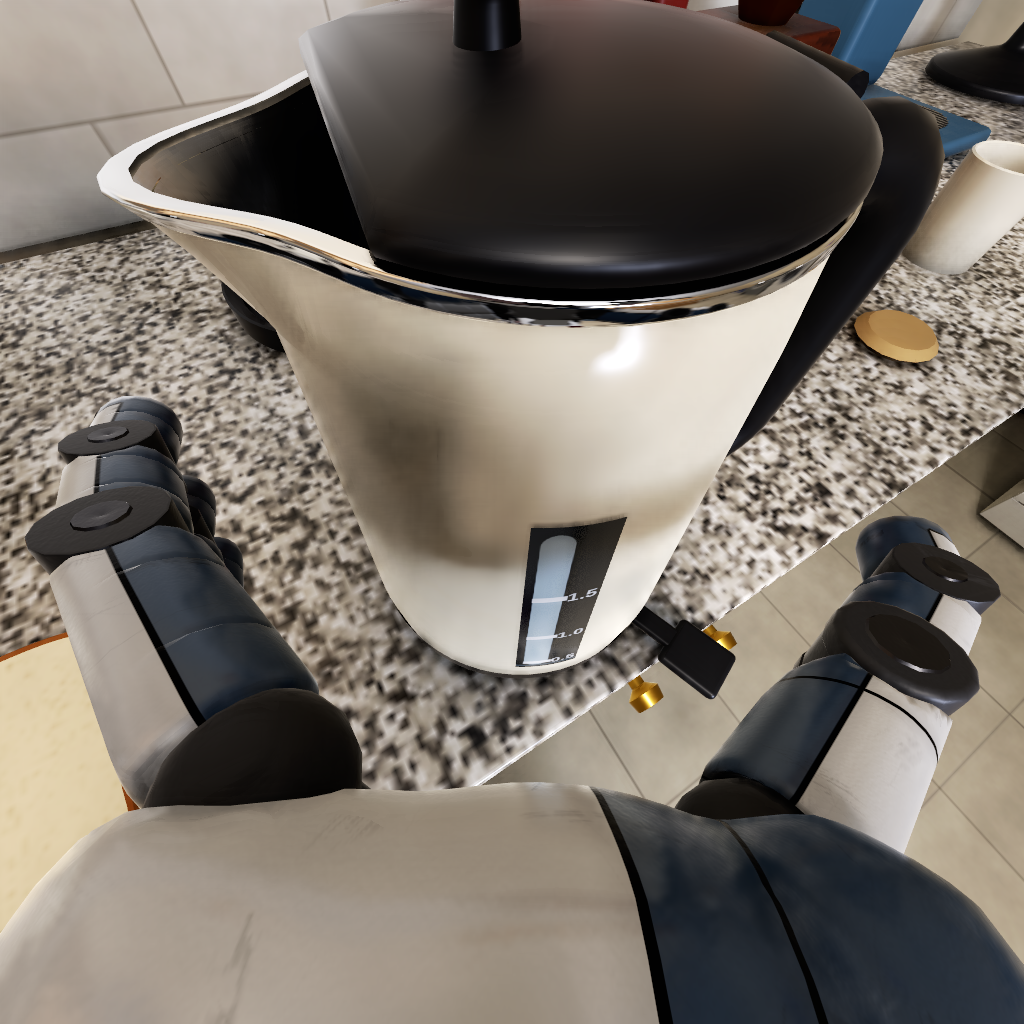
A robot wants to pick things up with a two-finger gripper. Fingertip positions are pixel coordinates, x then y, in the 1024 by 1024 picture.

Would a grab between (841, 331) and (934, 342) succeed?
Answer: Yes

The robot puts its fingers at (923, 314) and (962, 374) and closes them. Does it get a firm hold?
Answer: No

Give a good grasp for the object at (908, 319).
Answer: [[841, 316], [944, 368]]

